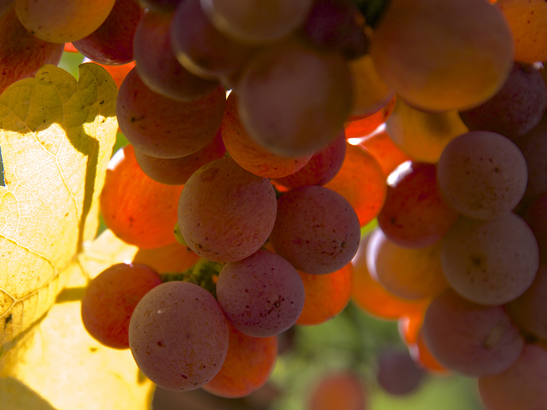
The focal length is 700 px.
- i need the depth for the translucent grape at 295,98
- Maybe 9.5 centimeters.
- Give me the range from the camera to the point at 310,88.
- It's about 9.5 centimeters away.
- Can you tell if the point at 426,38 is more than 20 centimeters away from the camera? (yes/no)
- No.
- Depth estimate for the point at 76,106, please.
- 13.6 centimeters, roughly.
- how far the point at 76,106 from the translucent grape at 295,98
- The distance is about 5.7 centimeters.
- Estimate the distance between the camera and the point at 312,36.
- The camera is 10.0 centimeters from the point at 312,36.
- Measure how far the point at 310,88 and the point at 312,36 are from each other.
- It's about 0.9 centimeters.
